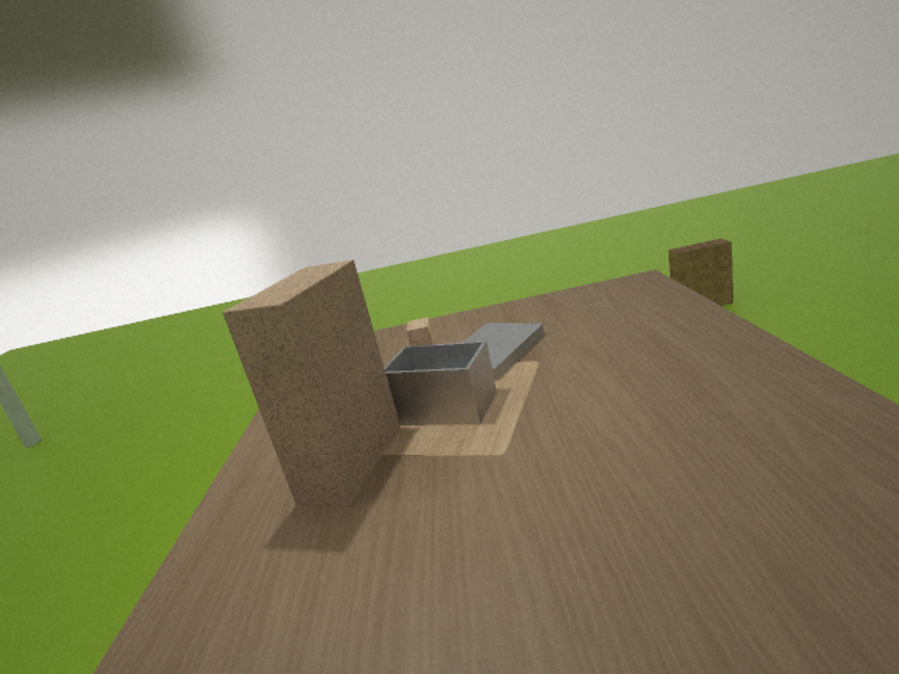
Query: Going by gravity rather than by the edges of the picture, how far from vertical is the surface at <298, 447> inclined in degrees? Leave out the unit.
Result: 0
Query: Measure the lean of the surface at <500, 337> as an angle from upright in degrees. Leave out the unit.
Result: 90
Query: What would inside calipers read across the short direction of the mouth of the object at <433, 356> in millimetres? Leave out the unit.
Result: 84
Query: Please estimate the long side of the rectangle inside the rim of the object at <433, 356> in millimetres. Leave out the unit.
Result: 128
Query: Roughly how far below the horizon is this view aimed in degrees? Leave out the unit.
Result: 20
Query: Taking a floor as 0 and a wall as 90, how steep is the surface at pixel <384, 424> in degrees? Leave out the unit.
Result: 90
